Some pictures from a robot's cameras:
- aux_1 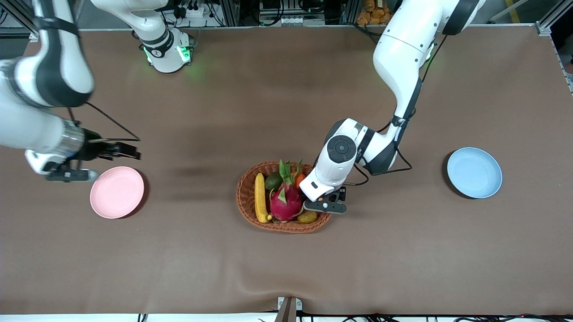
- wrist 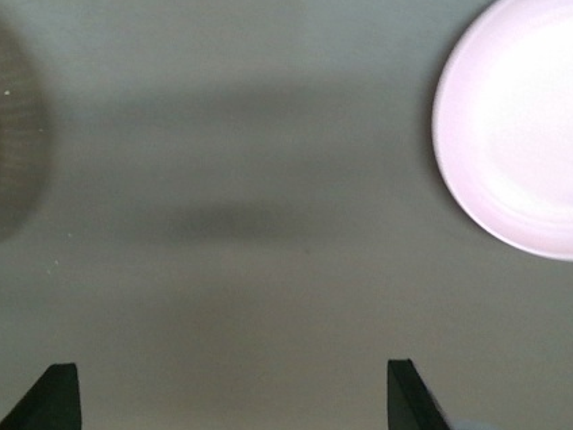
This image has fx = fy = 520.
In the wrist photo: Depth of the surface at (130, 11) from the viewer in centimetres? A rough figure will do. 40
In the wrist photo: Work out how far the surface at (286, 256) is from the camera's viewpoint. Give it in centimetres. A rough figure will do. 44
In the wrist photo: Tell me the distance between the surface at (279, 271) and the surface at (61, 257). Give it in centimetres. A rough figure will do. 20
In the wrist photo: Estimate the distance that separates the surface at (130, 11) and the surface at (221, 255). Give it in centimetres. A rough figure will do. 21
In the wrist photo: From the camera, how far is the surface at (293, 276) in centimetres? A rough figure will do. 44
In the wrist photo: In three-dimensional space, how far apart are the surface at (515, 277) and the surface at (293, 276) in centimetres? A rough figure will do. 17
